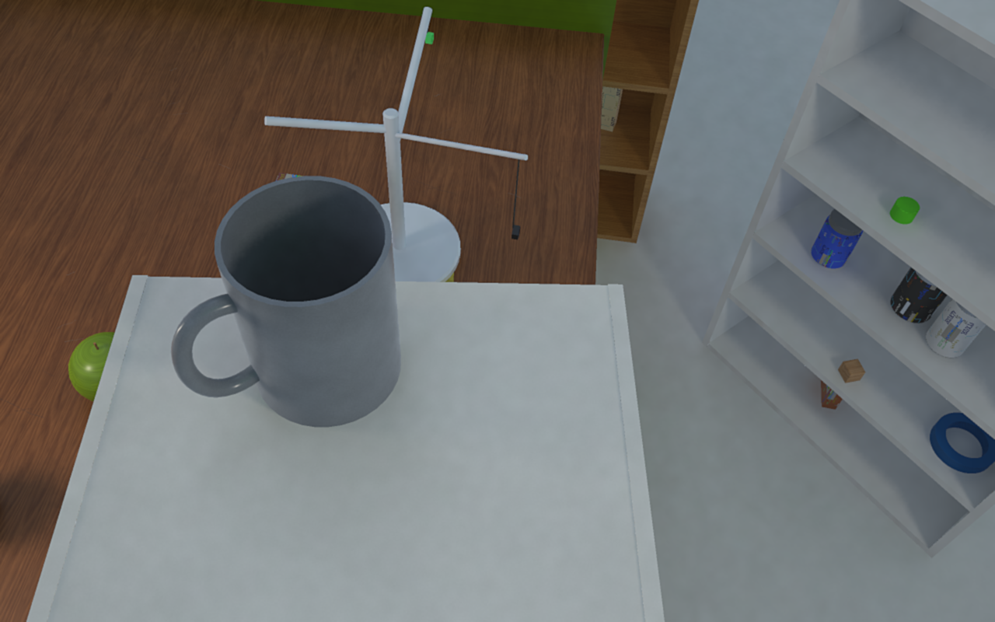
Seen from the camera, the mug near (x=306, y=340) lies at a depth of 0.424 meters.
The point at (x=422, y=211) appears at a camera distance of 1.127 meters.
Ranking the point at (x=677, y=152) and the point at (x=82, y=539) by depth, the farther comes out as the point at (x=677, y=152).
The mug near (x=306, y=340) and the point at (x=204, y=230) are 0.750 meters apart.
